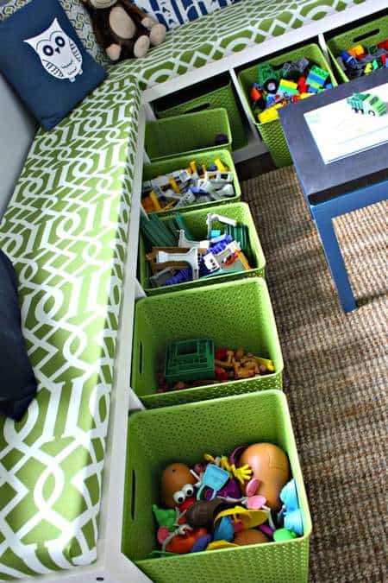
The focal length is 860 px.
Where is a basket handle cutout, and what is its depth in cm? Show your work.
Position in the image: (133, 494)
Endpoints: (132, 519), (133, 469)
Size in the image = √((133 − 132)² + (519 − 469)²) = 50 px
Real size ≈ 8.3 cm
Distance from the camera = focal length × real size / size in the image = 860 × 8.3 / 50 = 142.8 cm
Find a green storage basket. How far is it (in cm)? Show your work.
Position in the image: (210, 322)
Endpoints: (133, 357), (272, 317)
Size in the image = √((272 − 133)² + (357 − 317)²) = 145 px
Real size ≈ 28.2 cm
Distance from the camera = focal length × real size / size in the image = 860 × 28.2 / 145 = 167.3 cm
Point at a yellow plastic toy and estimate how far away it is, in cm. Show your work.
Position in the image: (244, 516)
Endpoints: (217, 514), (267, 518)
Size in the image = √((267 − 217)² + (518 − 514)²) = 50 px
Real size ≈ 8.2 cm
Distance from the camera = focal length × real size / size in the image = 860 × 8.2 / 50 = 141.0 cm
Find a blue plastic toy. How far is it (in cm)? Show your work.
Position in the image: (291, 509)
Endpoints: (287, 482), (296, 534)
Size in the image = √((296 − 287)² + (534 − 482)²) = 53 px
Real size ≈ 8.6 cm
Distance from the camera = focal length × real size / size in the image = 860 × 8.6 / 53 = 139.5 cm
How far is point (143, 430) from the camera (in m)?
1.49
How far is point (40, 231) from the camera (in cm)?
172.4
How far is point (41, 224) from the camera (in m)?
1.75
